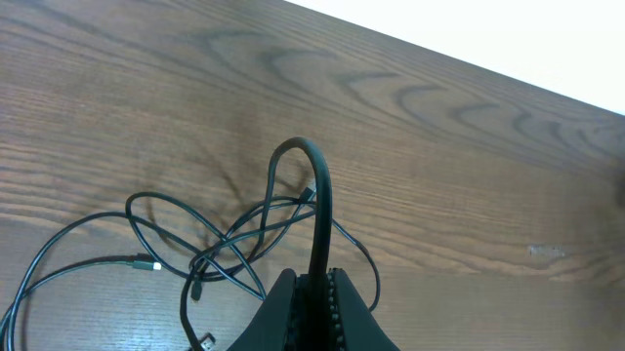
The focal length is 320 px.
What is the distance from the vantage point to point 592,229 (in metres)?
0.567

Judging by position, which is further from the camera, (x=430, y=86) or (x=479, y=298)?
(x=430, y=86)

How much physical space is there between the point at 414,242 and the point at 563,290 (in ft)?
0.969

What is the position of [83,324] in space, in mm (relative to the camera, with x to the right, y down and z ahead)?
(-227, 146, 307)

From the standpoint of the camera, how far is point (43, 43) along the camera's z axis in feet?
1.131

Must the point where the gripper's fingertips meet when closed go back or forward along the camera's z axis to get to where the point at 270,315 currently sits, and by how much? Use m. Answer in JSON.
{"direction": "back", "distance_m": 0.029}

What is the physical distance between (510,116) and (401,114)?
0.742ft

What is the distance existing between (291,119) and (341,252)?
0.607ft

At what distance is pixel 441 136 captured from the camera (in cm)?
49.8

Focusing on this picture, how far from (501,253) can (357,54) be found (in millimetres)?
380

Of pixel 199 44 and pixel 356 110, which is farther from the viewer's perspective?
pixel 356 110

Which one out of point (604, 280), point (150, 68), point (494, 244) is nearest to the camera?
point (150, 68)

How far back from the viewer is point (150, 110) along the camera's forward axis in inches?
14.45

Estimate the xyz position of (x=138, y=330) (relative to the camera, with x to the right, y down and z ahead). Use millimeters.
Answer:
(-181, 158, 321)

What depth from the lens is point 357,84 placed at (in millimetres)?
466

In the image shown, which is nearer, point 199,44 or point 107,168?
point 107,168

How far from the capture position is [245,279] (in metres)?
0.364

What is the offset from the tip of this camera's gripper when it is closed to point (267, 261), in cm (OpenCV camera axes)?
(-5.6, 6.8, 28.0)

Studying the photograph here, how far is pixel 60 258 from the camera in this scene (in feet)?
1.023

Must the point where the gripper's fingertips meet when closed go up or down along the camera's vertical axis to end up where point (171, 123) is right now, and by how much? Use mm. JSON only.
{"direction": "up", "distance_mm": 96}

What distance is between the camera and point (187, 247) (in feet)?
1.146

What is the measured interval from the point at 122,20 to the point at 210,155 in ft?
0.634

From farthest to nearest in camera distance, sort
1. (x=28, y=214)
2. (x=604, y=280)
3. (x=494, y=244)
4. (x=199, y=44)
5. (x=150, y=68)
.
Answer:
(x=604, y=280) > (x=494, y=244) > (x=199, y=44) > (x=150, y=68) > (x=28, y=214)

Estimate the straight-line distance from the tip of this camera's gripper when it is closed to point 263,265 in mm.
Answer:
293

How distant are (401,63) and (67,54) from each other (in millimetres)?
442

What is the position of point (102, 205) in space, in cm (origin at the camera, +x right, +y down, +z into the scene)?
(-22.5, 3.1, 33.3)

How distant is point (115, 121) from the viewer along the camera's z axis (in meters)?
0.353
